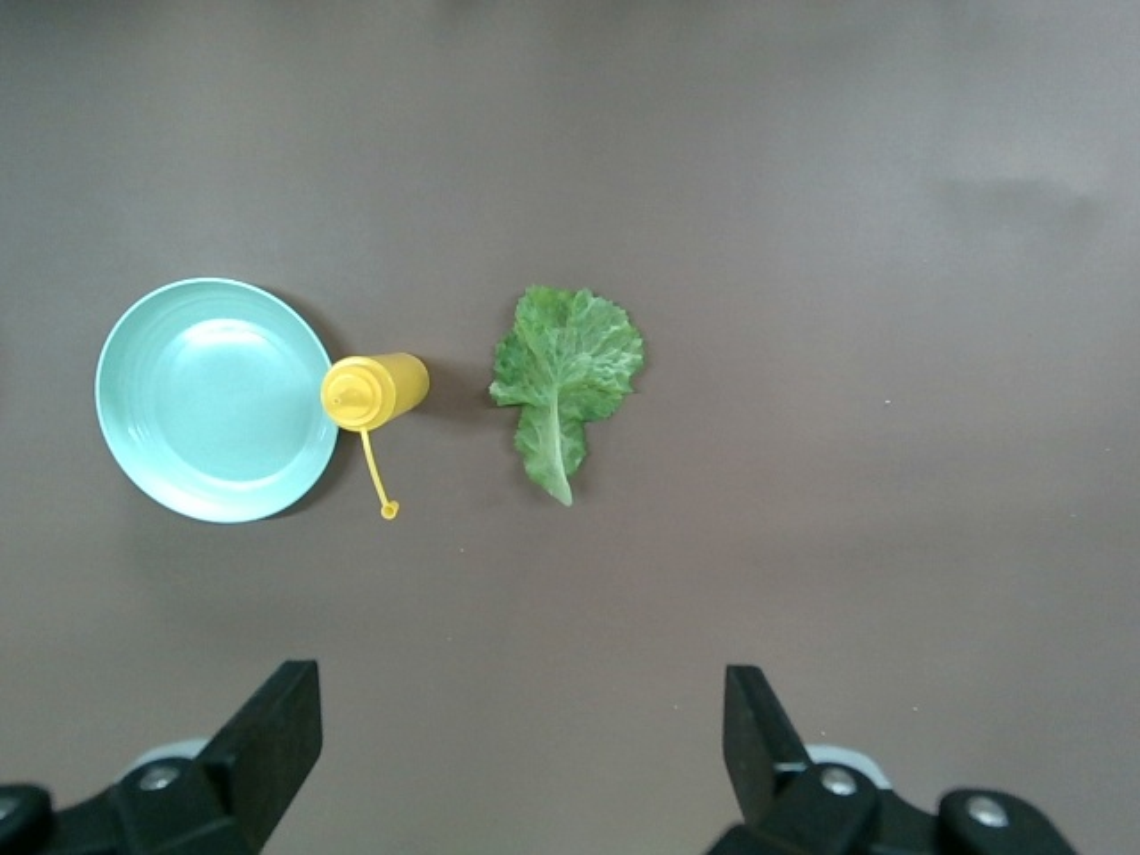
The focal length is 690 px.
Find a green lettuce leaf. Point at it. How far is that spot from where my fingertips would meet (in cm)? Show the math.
Where the fingertips would meet: pixel (529, 681), depth ≈ 16.4 cm
Green lettuce leaf: pixel (572, 355), depth ≈ 55.1 cm
Ahead = object depth - fingertip depth = 55.1 - 16.4 = 38.7 cm
Right of the fingertips ≈ 0.9 cm
Down from the fingertips ≈ -12.0 cm
Straight-line distance = √(ahead² + right² + down²) = √(38.7² + 0.9² + (-12.0)²) = 40.5 cm
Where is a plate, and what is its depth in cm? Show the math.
Pixel: (211, 369)
Edge pixels: (204, 278), (225, 523)
Size in the image = √((225 - 204)² + (523 - 278)²) = 246 px
Actual size ≈ 19.9 cm
Depth = focal length × actual size / size in the image = 690 × 19.9 / 246 = 55.8 cm
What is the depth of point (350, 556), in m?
0.60
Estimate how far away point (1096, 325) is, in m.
0.56
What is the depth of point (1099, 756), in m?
0.62
